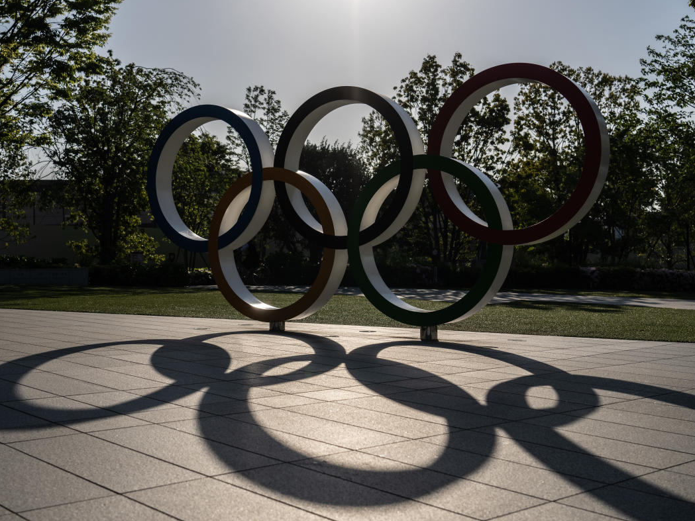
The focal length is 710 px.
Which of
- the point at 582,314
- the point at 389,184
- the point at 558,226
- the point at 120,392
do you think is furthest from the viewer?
the point at 582,314

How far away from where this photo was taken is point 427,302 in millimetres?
22146

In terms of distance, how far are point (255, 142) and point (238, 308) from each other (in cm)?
313

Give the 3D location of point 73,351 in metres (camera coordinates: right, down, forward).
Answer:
(-3.85, 1.28, 9.81)

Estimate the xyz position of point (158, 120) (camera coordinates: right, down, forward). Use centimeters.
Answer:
(-1014, -748, 3743)

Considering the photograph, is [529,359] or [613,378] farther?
[529,359]

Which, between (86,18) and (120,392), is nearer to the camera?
(120,392)

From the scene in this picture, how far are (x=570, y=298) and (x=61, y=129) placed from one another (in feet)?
87.7

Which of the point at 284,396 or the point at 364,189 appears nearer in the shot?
the point at 284,396

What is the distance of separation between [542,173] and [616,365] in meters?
32.3

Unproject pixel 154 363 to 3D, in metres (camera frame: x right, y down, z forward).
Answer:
(-2.45, 1.31, 8.91)

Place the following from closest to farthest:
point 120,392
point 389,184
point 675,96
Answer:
1. point 120,392
2. point 389,184
3. point 675,96

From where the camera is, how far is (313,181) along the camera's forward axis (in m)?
12.4

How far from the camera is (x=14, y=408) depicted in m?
6.13

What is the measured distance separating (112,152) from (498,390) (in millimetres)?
33113

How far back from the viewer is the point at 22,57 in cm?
2620

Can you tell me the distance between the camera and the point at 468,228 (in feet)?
36.5

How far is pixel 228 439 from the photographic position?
5285 millimetres

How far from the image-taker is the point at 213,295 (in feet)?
80.8

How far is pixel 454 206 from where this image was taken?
11319mm

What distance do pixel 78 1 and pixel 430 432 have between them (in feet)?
82.3

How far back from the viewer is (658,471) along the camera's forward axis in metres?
4.71

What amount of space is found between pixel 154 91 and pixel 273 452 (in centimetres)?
3615
